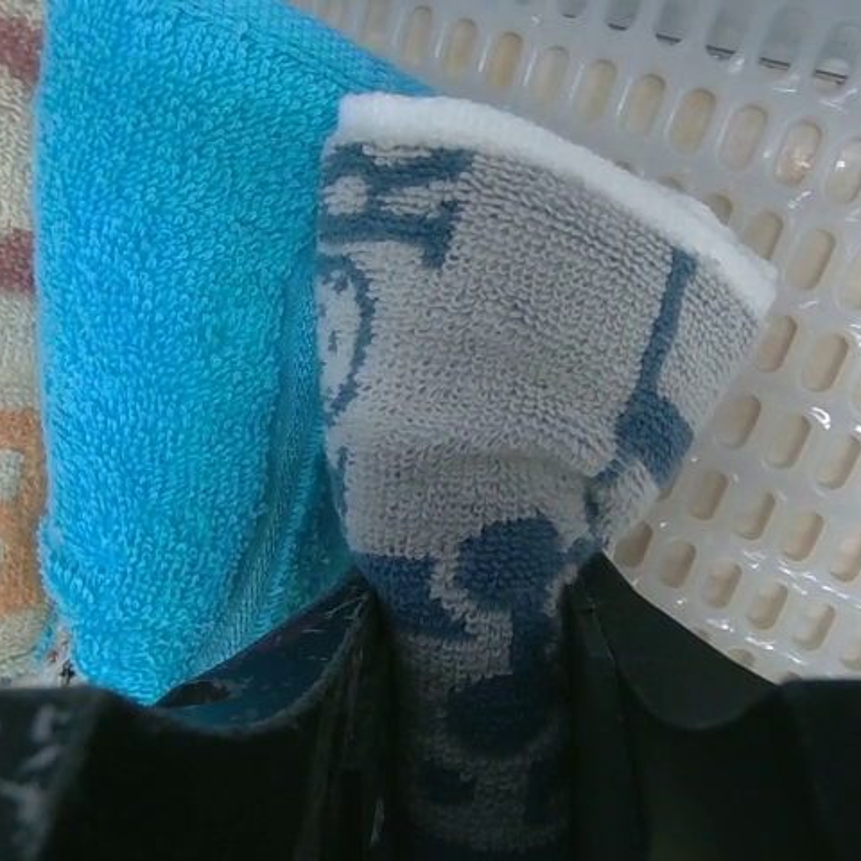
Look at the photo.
### Depth estimate for the blue cloth at (194, 88), please.
Options: 103 millimeters | 69 millimeters | 154 millimeters
103 millimeters

### Left/right offset of the blue cloth at (194, 88) with respect to the end effector?
Options: left: 39 millimeters | right: 39 millimeters
left: 39 millimeters

